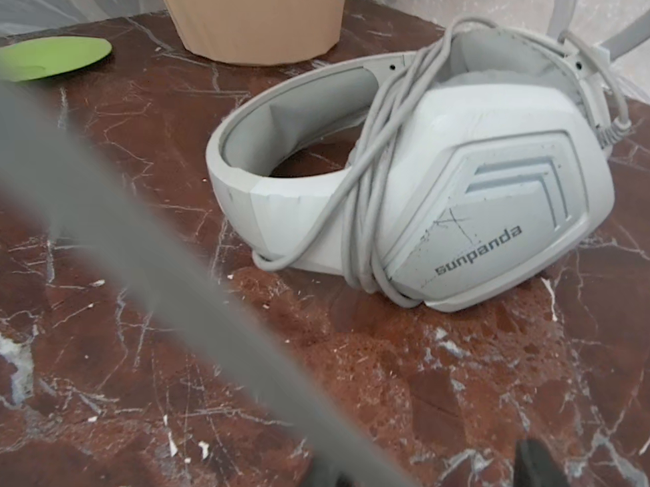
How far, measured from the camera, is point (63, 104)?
374 mm

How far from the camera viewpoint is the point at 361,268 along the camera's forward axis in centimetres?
17.9

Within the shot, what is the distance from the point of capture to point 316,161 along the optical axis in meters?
0.31

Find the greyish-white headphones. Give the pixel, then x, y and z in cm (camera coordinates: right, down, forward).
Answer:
[426, 186], at (3.7, -2.0, 16.1)

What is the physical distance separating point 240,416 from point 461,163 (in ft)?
0.40

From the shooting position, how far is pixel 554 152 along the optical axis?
15.4 cm

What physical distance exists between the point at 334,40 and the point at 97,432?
0.37m

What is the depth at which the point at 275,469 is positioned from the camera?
0.17 metres

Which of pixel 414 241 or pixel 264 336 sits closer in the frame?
pixel 414 241

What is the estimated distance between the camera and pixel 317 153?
31.9 cm

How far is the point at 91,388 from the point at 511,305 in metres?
0.18

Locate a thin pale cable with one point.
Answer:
(373, 169)

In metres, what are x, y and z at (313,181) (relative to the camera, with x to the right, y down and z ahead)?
(-0.003, -0.023, 0.181)

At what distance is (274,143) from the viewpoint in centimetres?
27.4

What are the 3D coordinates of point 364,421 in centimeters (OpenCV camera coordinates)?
(1.7, 6.4, 18.3)

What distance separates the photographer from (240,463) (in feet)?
0.58

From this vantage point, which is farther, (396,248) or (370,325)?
(370,325)

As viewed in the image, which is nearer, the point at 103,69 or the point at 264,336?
the point at 264,336

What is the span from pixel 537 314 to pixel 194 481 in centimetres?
15.7
